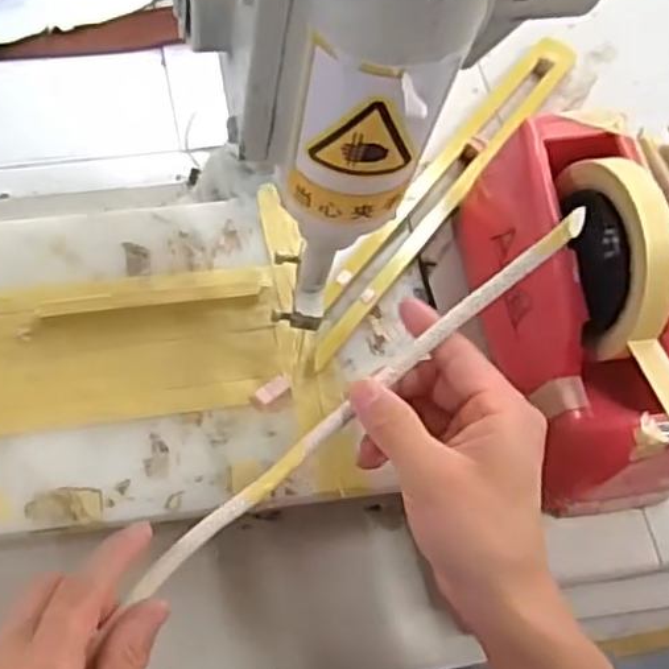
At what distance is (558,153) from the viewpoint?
0.44 meters

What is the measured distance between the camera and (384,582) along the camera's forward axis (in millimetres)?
485

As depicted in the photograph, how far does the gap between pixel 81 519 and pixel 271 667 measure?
0.14 meters

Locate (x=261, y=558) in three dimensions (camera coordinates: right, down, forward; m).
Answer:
(-0.047, 0.139, 0.474)

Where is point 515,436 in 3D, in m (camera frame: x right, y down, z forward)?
(0.077, 0.047, 0.363)

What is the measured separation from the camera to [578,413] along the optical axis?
0.43 metres

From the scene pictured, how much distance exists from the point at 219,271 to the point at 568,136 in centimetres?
20.7

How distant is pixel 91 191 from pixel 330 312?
21.8 cm

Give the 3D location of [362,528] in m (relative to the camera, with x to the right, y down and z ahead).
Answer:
(0.014, 0.124, 0.499)

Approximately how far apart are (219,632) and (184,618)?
2.2 centimetres

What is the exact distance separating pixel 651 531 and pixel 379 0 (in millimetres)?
340

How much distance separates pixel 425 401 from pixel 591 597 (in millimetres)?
186

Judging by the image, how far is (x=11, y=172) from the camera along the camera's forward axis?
0.56 m

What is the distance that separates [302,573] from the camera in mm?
479

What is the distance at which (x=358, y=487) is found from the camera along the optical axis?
438 millimetres

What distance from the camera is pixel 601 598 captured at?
1.653ft

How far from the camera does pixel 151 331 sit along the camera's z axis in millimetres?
454

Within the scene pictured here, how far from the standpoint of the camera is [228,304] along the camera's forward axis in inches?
18.50
